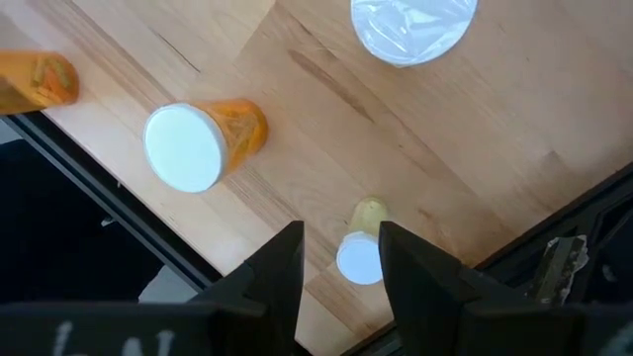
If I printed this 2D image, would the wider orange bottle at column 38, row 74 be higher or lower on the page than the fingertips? higher
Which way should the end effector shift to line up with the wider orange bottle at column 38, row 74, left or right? left
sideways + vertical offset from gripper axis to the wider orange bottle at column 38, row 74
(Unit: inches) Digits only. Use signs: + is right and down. [-7.6, -1.8]
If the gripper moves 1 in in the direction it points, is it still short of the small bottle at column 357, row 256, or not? yes
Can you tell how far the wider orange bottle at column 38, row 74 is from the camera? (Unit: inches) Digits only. 8.2
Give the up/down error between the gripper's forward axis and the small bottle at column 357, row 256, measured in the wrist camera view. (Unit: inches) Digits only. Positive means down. 1.4
